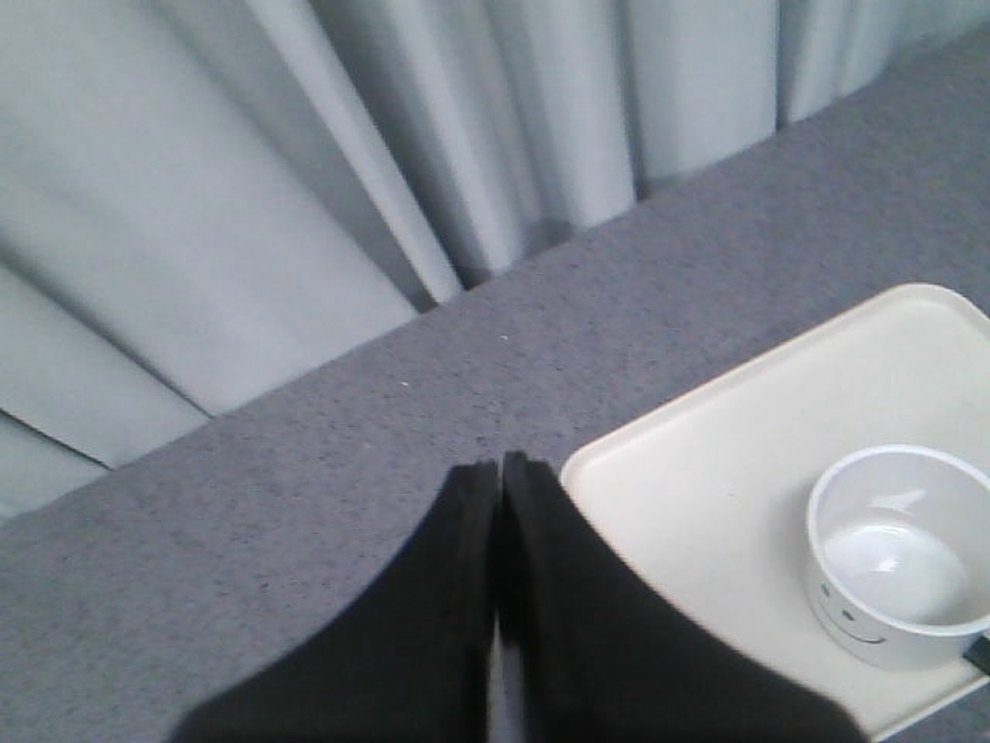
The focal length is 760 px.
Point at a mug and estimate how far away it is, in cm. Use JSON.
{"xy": [899, 511], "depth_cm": 43.1}
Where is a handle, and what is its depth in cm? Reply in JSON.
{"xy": [981, 664], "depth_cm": 38.0}
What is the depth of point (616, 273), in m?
0.611
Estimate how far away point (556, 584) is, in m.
0.079
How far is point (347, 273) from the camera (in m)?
0.576
